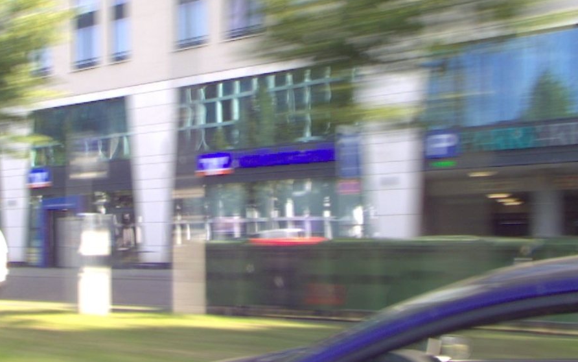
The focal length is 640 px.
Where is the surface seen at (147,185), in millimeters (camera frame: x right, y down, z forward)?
(-5707, 149, 25214)

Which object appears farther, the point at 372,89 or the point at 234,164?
the point at 234,164

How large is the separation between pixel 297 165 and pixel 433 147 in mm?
4571

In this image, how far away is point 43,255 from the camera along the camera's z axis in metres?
26.9

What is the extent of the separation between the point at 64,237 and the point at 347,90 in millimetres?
21849

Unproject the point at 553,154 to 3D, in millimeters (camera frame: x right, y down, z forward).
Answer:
(7493, -673, 20092)

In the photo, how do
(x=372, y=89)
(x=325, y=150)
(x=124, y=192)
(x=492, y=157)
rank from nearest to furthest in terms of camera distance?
(x=372, y=89) → (x=492, y=157) → (x=325, y=150) → (x=124, y=192)

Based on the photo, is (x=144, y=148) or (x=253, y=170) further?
(x=144, y=148)

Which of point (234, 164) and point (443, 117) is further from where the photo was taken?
point (234, 164)

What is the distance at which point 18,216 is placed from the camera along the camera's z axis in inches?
1096

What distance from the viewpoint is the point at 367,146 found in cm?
2198

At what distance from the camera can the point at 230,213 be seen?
24225 mm

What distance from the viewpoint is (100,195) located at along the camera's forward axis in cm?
2616

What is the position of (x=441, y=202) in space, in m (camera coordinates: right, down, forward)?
(6.95, 1.03, 31.26)

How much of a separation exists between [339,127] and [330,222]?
557 inches

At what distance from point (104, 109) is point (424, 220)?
13660mm

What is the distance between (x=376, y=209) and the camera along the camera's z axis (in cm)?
2170

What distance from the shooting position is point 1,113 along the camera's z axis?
10.0 metres

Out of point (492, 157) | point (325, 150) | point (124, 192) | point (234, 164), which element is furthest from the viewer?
point (124, 192)

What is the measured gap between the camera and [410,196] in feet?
70.1

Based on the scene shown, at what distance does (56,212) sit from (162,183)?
5980 mm

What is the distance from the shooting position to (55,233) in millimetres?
27190

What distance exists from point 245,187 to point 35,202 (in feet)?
36.1
